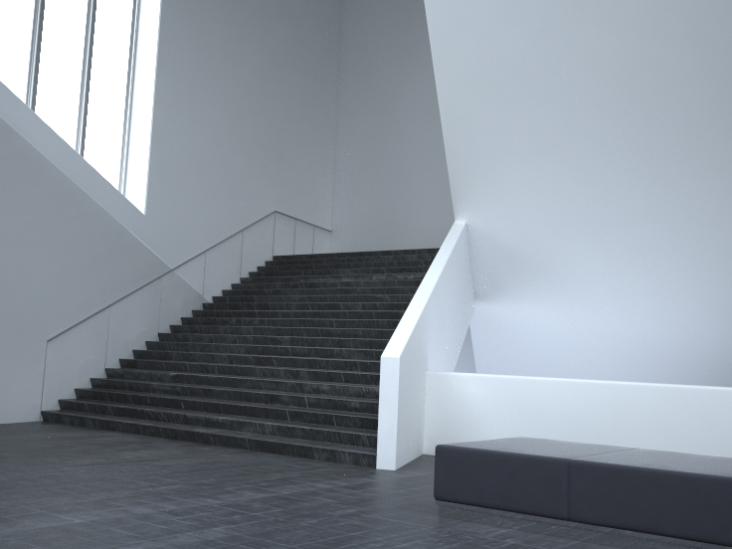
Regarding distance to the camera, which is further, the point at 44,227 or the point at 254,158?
the point at 254,158

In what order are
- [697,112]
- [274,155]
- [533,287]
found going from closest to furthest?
[697,112] → [533,287] → [274,155]

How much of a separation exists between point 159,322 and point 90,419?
13.0ft

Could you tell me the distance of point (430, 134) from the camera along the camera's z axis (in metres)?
22.8

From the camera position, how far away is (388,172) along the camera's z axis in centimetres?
2355

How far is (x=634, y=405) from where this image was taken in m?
10.1

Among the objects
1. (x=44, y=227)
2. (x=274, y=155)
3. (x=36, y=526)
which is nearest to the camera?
(x=36, y=526)

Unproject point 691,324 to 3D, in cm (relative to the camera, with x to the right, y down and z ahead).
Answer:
(521, 80, 1414)

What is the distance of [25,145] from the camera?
1368 centimetres

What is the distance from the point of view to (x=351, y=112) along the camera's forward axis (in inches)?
967

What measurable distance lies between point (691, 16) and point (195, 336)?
10201 millimetres

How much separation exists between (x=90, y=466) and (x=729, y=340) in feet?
32.2

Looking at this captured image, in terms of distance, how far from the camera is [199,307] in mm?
18367

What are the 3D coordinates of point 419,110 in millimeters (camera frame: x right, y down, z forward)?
(1403, -4315, 23121)

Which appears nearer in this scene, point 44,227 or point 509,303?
point 44,227

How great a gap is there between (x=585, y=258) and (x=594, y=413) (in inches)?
183

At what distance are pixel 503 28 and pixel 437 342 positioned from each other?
4491mm

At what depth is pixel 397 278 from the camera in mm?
17270

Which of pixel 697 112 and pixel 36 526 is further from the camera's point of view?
pixel 697 112

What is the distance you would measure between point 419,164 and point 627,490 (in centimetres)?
1733

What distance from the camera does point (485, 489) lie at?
6.86 metres

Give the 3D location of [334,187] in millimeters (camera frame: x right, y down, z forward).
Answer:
(-878, -2445, 24676)

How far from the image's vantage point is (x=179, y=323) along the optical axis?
17693mm
